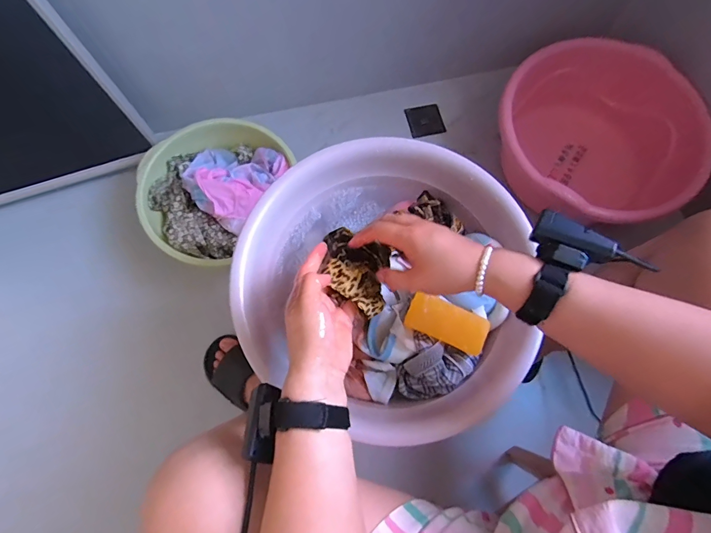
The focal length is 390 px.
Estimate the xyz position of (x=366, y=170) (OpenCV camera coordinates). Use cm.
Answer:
(1.7, -14.3, 58.3)

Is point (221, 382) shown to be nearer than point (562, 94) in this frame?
Yes

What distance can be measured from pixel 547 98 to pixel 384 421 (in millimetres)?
1097

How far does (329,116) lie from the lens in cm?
109.1

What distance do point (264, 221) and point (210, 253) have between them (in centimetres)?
35.0

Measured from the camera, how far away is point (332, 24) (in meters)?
0.996

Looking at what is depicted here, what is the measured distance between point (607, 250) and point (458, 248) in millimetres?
130

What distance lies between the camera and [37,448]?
1166mm

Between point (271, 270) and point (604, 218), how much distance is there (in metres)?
0.697

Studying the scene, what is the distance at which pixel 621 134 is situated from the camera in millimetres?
1052

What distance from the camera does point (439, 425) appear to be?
0.473 metres

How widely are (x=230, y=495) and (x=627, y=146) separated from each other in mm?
1230

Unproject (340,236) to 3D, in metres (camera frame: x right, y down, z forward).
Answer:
(-0.019, -0.036, 0.477)

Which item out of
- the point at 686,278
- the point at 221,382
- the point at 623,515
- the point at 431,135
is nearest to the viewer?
the point at 623,515

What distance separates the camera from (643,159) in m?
1.040

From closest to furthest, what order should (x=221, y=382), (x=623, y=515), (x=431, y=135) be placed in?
(x=623, y=515), (x=221, y=382), (x=431, y=135)

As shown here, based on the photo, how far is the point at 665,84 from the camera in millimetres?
901

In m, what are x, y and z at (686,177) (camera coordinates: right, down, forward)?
(0.832, -0.224, 0.975)

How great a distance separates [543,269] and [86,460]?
58.20 inches

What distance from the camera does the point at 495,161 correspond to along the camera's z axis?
3.356 feet

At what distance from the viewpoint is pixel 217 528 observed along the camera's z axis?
1.107 ft

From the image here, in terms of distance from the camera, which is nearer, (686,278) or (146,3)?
(686,278)

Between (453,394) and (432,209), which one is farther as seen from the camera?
(432,209)
